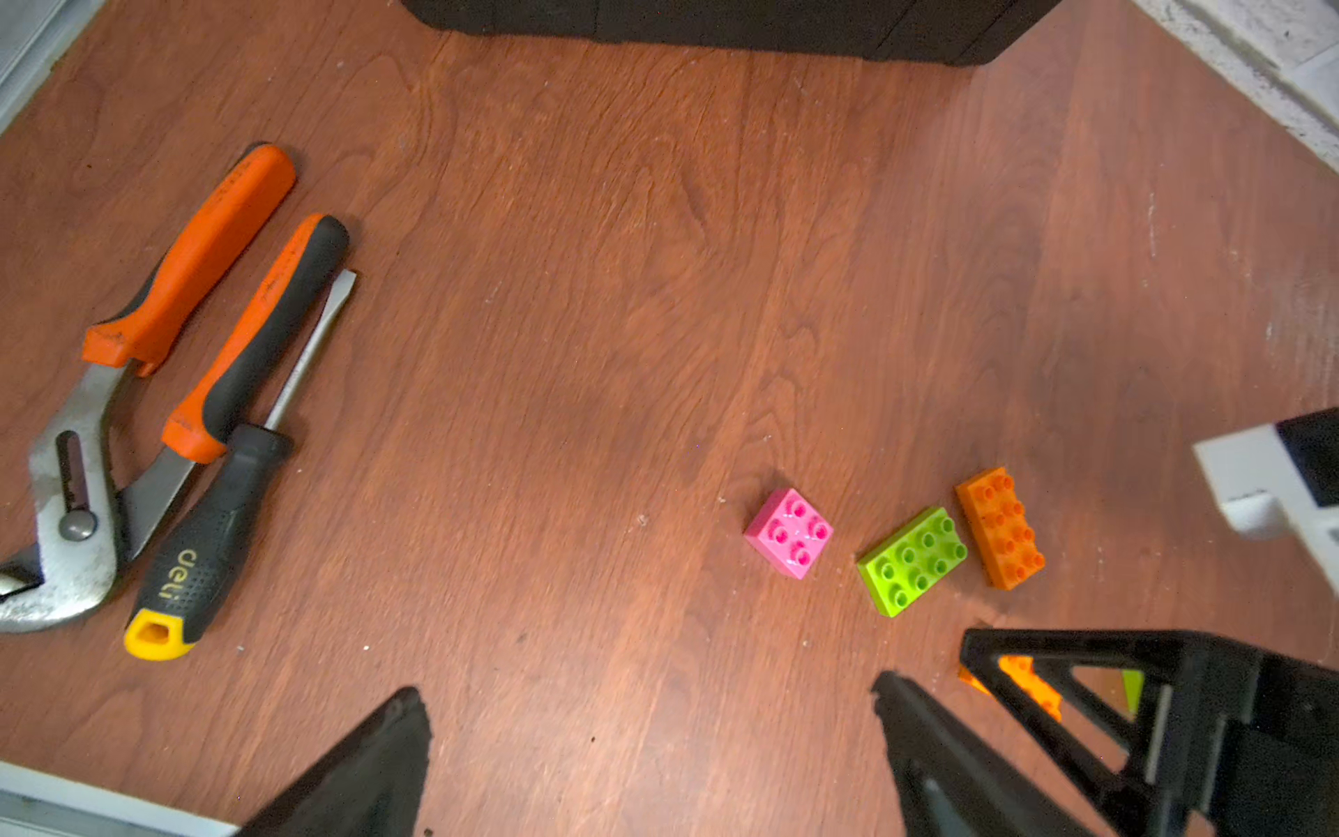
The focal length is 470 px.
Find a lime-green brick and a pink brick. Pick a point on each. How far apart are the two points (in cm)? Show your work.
Lime-green brick: at (913, 559), depth ≈ 27.7 cm
Pink brick: at (788, 533), depth ≈ 24.5 cm
Offset in the image plane ≈ 8.6 cm
Depth offset = 27.7 − 24.5 = 3.2 cm
Total distance = √(offset in the image plane² + depth offset²) = √(8.6² + 3.2²) = 9.2 cm
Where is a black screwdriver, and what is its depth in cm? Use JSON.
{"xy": [197, 565], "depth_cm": 17.6}
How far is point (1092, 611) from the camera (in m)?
0.319
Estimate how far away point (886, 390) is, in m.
0.296
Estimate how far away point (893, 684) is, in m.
0.090
